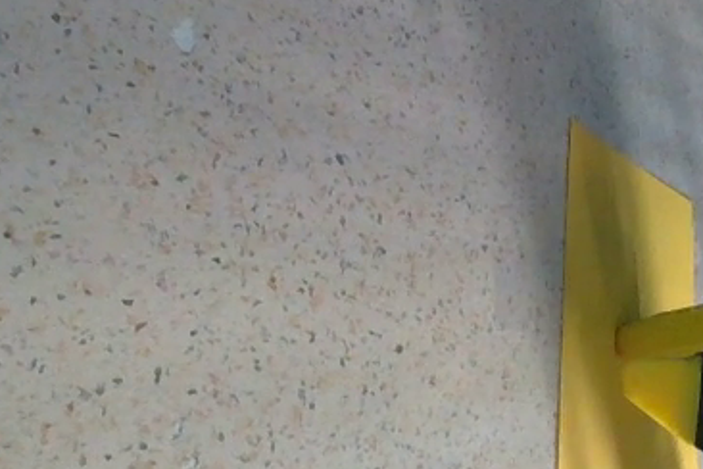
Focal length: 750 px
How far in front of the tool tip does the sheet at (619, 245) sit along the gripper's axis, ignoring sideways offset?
Around 28.6 cm

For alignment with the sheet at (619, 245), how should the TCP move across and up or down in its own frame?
Right: 15.8 cm, down: 18.2 cm

